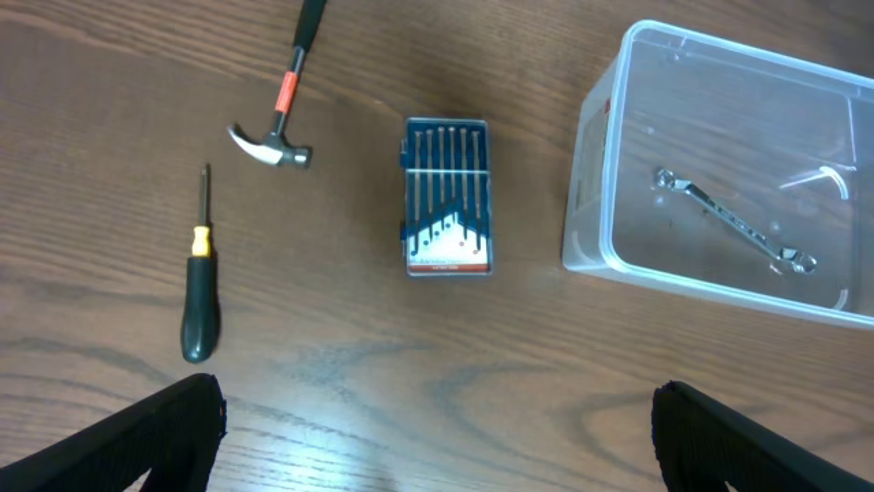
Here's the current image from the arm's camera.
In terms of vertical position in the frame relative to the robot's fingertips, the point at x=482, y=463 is further down.
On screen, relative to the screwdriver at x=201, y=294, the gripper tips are lower.
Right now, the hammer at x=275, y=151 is 308 mm from the gripper tips.
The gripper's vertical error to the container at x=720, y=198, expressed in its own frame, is 68 mm down.
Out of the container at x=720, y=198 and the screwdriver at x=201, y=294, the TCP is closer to the screwdriver.
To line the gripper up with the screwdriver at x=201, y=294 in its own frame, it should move 174 mm to the left and 101 mm down.
